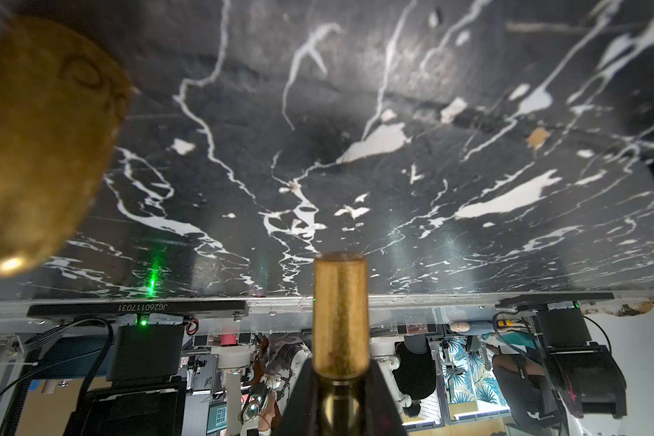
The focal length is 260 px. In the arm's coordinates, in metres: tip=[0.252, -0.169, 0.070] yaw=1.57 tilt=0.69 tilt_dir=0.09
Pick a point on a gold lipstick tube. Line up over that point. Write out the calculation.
Gold lipstick tube: pixel (340, 318)
Where the gripper would land: (336, 217)
Gap right in the image ≈ 0.000 m
Gap up in the image ≈ 0.029 m (measured in the arm's xy plane; from this camera angle, the point appears below the landing spot)
Image right, in the arm's axes = (cos(yaw), sin(yaw)) = (cos(1.57), sin(1.57)) = (0.001, 1.000)
Image up, in the arm's axes = (-sin(yaw), cos(yaw)) = (-1.000, 0.001)
Move = gap right × image right + gap up × image up = 0.000 × (0.001, 1.000) + 0.029 × (-1.000, 0.001) = (-0.029, 0.000) m
Goal = tip + move = (0.252, -0.169) + (-0.029, 0.000) = (0.223, -0.169) m
Distance to move = √((-0.029)² + 0.000²) = 0.029 m
Lined up before moving (within 0.02 m)? 0.029 ≥ 0.02, so no
